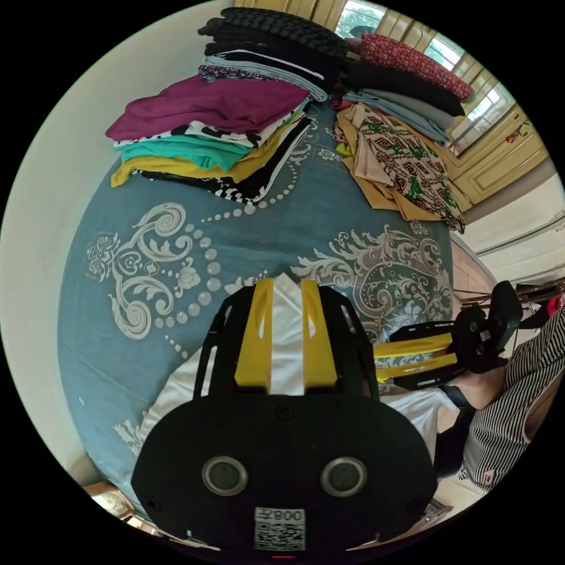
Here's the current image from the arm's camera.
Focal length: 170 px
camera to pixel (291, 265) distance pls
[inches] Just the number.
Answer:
10.7
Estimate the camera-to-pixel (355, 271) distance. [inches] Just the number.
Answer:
11.1
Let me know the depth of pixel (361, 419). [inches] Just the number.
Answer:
1.7
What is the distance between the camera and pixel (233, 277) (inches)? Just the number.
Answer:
10.2
